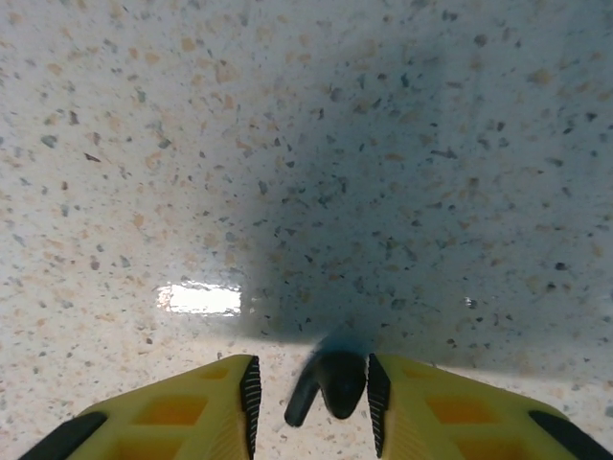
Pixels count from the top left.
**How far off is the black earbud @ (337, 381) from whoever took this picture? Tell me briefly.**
Approximately 9.5 cm.

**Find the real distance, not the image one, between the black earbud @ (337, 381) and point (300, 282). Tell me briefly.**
Somewhere around 2.7 cm.

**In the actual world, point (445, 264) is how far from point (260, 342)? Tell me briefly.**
About 5.4 cm apart.

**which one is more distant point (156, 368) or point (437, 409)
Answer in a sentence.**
Point (156, 368) is more distant.

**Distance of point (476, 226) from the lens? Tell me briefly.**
Approximately 8.5 cm.

